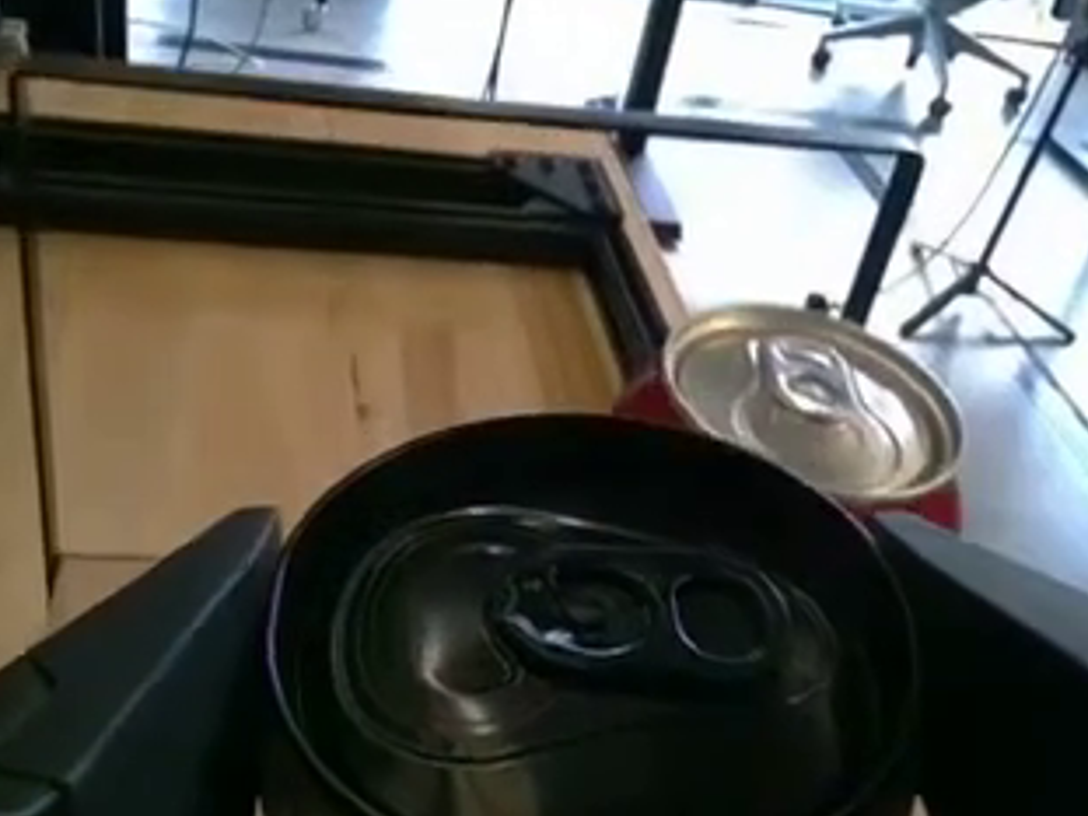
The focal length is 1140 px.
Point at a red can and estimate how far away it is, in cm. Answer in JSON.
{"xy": [778, 379], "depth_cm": 19.9}
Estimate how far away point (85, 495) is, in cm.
38.0
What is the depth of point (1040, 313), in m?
2.412
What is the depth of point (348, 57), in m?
2.796
